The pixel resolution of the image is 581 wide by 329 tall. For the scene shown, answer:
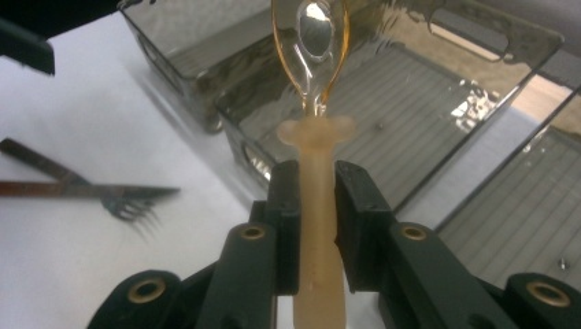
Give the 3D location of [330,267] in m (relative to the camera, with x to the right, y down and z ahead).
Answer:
(0.011, 0.028, 0.081)

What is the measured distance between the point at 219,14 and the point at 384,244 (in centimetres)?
39.9

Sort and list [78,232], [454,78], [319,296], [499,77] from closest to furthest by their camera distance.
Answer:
[319,296] → [78,232] → [499,77] → [454,78]

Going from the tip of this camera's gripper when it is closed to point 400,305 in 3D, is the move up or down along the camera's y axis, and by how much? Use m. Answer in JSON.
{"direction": "down", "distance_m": 0.023}

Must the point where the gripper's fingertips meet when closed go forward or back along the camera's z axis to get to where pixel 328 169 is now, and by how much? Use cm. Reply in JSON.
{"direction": "back", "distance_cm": 2.5}

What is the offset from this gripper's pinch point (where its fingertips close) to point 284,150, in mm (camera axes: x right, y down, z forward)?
(-14, -21, 178)

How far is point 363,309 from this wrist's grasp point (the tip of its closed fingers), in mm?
148

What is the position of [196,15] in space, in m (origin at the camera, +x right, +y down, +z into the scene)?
(-0.116, -0.185, 0.367)

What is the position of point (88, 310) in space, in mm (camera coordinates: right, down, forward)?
(-151, 109, 221)

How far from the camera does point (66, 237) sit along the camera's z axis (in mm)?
252

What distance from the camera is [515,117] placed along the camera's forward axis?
302mm

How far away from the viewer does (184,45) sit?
1.247 feet

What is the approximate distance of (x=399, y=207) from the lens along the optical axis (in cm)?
17.8

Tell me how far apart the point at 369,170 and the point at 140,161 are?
0.221m

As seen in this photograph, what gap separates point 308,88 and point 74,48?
44.2cm

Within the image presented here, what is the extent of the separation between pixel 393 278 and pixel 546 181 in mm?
283

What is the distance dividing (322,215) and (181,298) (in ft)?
0.138

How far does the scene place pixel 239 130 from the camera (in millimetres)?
212

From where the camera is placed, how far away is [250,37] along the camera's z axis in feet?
1.275

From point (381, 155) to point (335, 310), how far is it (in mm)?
220

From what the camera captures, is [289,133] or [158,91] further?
[158,91]

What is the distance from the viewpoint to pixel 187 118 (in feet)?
1.052

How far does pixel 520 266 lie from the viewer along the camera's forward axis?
22.5 cm

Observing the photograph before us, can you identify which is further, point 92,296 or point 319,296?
point 92,296

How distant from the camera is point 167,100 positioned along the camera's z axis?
1.103 feet

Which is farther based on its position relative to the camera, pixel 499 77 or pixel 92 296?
pixel 499 77

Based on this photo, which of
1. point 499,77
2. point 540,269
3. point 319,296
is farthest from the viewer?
point 499,77
